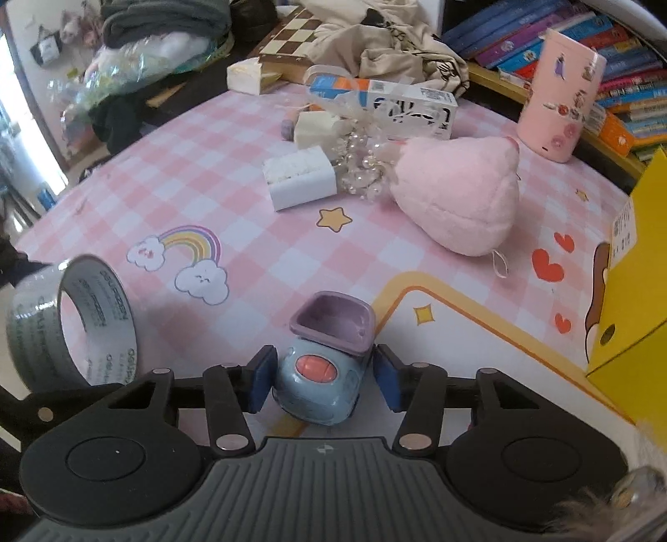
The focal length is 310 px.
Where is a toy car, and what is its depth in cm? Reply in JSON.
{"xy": [321, 370], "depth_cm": 12.0}
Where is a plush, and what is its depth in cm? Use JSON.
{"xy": [463, 195], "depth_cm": 16.4}
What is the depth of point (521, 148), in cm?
30.3
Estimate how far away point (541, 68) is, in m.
0.232
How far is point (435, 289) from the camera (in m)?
0.195
